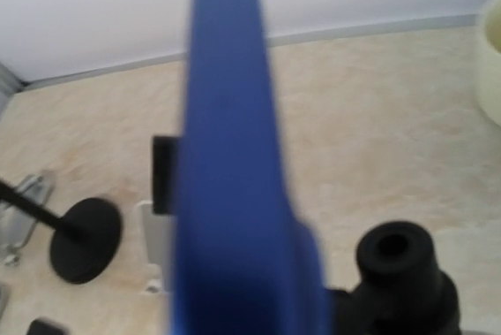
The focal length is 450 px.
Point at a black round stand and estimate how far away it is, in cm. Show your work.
Location: (80, 256)
Opposite edges: (66, 280), (105, 200)
Apparent size = √((105 - 66)² + (280 - 200)²) = 89 px
True size ≈ 10.9 cm
Distance from the camera = focal length · true size / apparent size = 450 · 10.9 / 89 = 55.1 cm
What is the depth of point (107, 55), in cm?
73.8
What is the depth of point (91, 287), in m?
0.510
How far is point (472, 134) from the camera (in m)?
0.368
